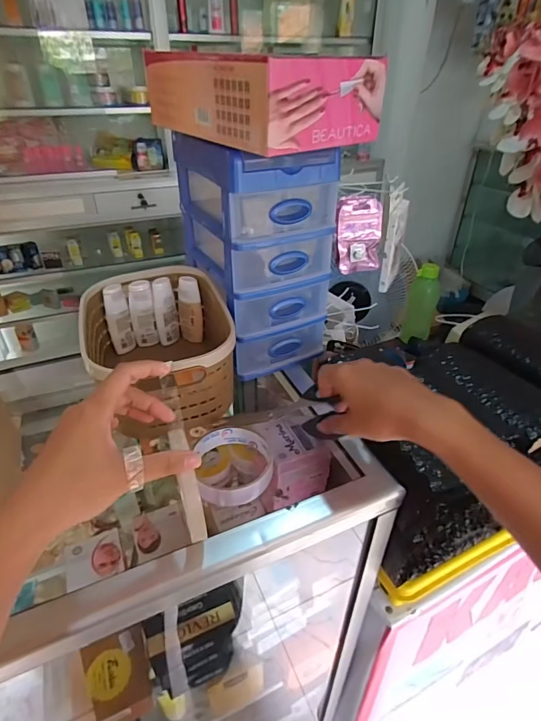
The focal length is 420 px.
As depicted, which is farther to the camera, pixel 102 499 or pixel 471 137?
pixel 471 137

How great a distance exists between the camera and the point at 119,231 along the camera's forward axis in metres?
1.68

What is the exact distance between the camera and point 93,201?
1.53 m

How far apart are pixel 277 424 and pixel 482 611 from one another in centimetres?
48.3

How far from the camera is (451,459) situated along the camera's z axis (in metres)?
0.30

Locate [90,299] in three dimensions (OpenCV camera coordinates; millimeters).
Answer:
(-218, -74, 506)

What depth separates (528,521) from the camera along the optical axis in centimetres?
27.9

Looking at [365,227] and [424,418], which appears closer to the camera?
[424,418]

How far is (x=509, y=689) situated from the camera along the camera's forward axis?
3.069 ft

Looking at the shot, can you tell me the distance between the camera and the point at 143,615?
331mm

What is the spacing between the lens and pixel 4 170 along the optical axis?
5.564 feet

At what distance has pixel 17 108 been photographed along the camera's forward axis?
1485mm

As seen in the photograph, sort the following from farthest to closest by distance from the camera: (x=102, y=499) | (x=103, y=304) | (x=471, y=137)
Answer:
(x=471, y=137) → (x=103, y=304) → (x=102, y=499)

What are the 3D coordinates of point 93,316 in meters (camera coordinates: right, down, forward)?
(-0.220, -0.055, 0.519)

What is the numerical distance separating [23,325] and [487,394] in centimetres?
175.4

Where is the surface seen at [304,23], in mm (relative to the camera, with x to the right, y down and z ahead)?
(150, -1465, 1815)

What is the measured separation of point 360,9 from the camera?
171.8 centimetres

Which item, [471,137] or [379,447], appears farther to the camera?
[471,137]

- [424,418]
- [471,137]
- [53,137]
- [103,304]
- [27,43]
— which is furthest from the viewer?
[471,137]

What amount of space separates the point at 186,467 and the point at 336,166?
341mm

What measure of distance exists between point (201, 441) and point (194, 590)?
0.445 feet

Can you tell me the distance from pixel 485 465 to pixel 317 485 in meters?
0.28

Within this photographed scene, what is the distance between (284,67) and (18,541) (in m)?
0.36
